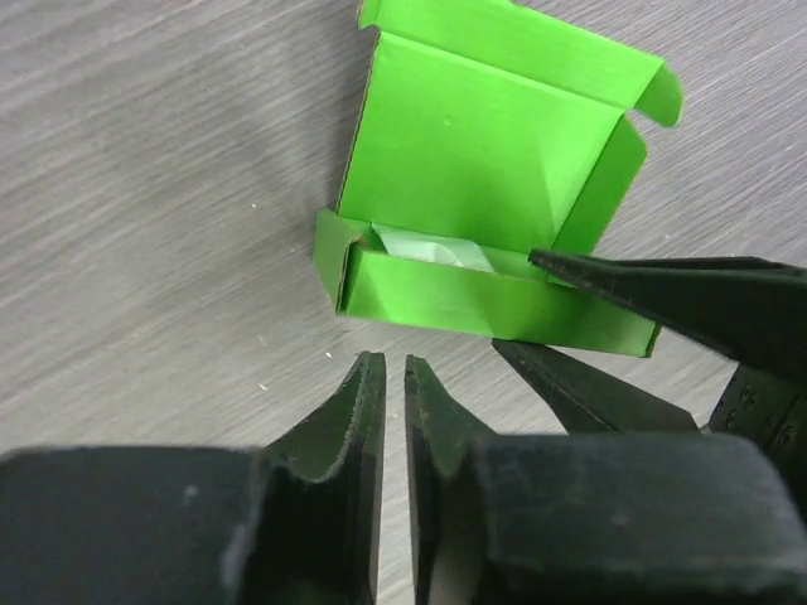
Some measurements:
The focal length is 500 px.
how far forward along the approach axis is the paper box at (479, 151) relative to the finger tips 118 mm
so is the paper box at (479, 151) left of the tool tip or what no
